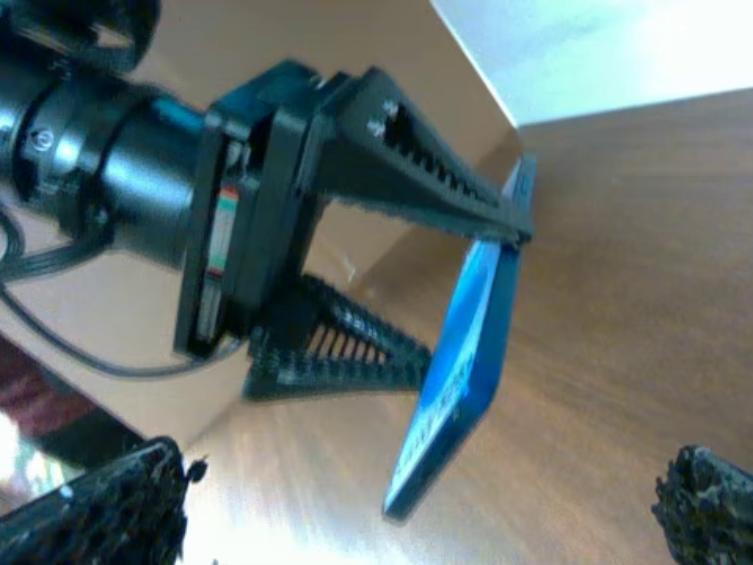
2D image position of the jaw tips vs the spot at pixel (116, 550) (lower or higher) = higher
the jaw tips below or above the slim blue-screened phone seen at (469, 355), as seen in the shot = below
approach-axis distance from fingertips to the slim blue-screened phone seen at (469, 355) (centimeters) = 4.2
